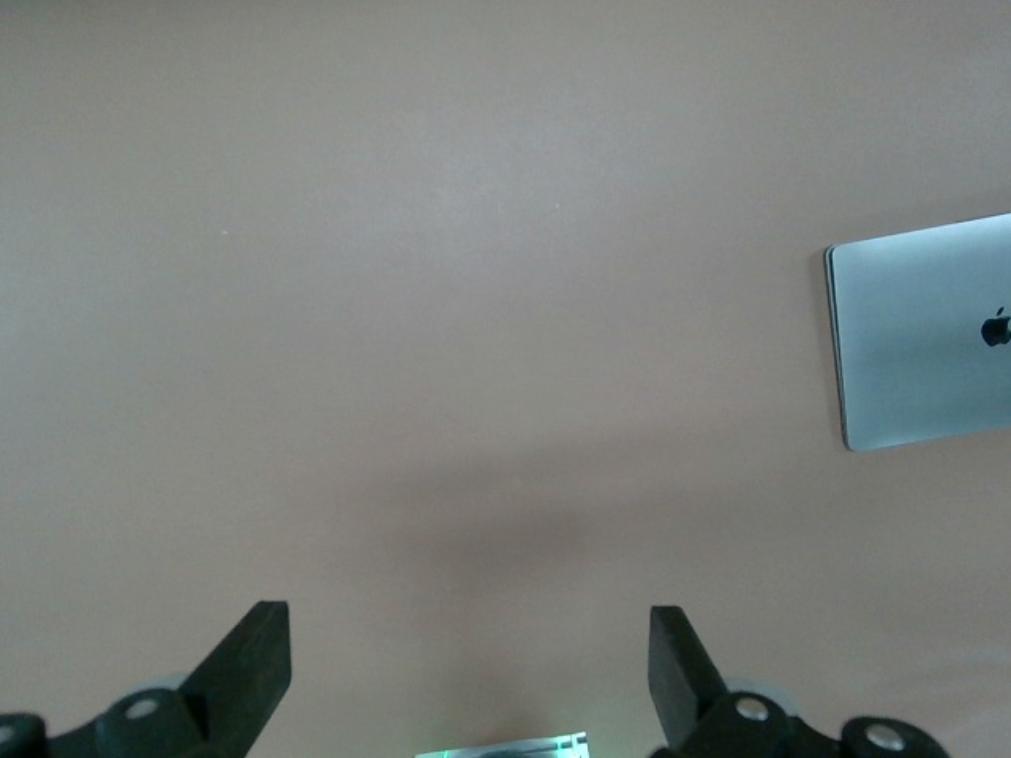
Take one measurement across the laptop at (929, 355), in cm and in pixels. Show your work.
Physical size ~ 20.8 cm
Edge pixels: (916, 231), (938, 437)
Size in the image = sqrt((938 - 916)**2 + (437 - 231)**2) = 207 px
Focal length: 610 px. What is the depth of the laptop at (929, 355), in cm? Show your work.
Depth = focal length * physical size / size in the image = 610 * 20.8 / 207 = 61.3 cm
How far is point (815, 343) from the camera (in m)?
0.611
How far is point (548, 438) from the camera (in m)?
0.627
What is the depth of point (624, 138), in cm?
58.4
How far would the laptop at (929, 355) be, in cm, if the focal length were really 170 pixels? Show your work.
Depth = focal length * physical size / size in the image = 170 * 20.8 / 207 = 17.1 cm
